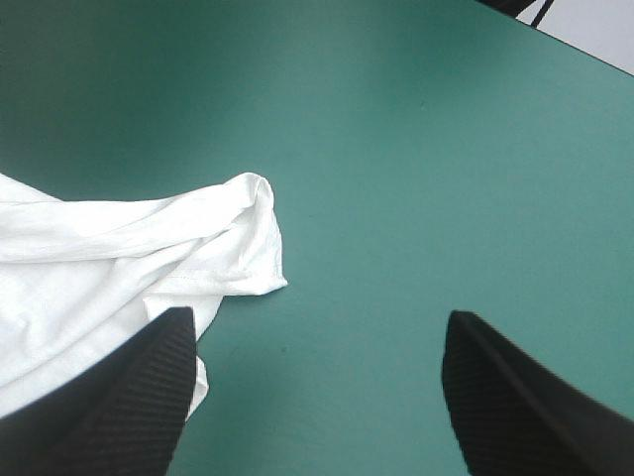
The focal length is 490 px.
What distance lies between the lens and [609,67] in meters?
0.495

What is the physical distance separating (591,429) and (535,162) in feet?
1.370

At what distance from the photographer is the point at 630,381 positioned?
1.336 ft

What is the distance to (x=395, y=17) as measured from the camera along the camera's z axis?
46.7cm

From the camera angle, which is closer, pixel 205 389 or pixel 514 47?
pixel 205 389

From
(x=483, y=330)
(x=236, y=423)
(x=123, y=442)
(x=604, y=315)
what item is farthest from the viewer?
(x=604, y=315)

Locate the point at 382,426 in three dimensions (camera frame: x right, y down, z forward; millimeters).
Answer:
(49, 156, 363)

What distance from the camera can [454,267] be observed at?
1.338ft

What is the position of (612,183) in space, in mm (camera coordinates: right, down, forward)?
(274, -29, 457)

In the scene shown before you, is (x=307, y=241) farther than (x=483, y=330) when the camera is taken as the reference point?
Yes

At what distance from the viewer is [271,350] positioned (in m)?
0.364

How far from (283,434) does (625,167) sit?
39.0 cm

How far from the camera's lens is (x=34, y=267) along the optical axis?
0.349m

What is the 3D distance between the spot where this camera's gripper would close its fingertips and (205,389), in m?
0.255

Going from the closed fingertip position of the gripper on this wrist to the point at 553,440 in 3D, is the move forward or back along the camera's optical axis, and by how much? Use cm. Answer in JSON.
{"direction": "back", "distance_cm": 5.1}

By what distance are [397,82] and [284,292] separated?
0.217 m

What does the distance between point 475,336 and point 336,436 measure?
0.287 meters

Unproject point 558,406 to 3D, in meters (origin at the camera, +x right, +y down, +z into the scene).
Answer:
(0.039, 0.031, 0.079)

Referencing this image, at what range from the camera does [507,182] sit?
439 millimetres

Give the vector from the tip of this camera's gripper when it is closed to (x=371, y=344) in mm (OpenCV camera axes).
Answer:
(42, 68, 256)

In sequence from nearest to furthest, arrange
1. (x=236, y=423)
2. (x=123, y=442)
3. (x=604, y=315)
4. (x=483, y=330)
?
1. (x=123, y=442)
2. (x=483, y=330)
3. (x=236, y=423)
4. (x=604, y=315)

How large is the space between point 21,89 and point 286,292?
26.0cm

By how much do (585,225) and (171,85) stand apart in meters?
0.380

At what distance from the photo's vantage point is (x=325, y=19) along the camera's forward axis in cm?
45.3

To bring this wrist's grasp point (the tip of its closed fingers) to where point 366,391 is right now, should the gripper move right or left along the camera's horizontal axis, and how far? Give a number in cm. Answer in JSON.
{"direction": "right", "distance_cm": 3.6}

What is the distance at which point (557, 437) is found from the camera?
7.0 cm
